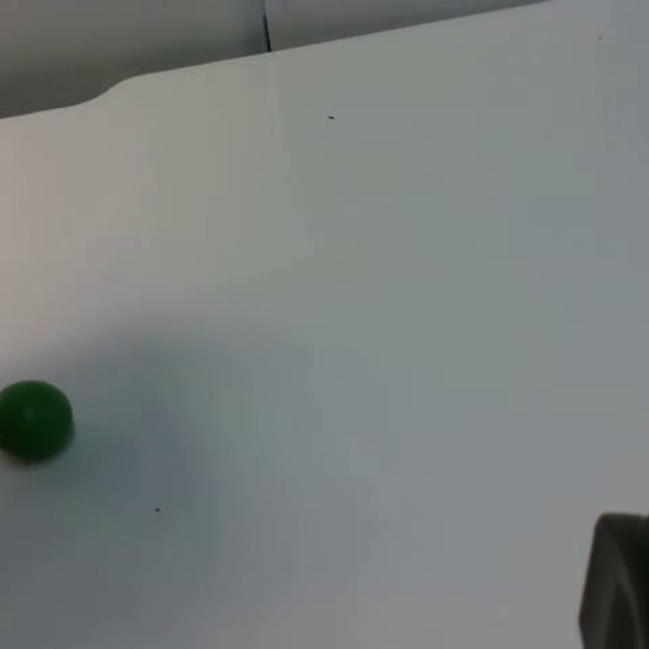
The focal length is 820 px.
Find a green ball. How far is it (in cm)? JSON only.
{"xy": [30, 418], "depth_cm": 44.8}
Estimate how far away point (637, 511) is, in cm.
42.2
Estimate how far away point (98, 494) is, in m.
0.453
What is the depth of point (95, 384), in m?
0.505
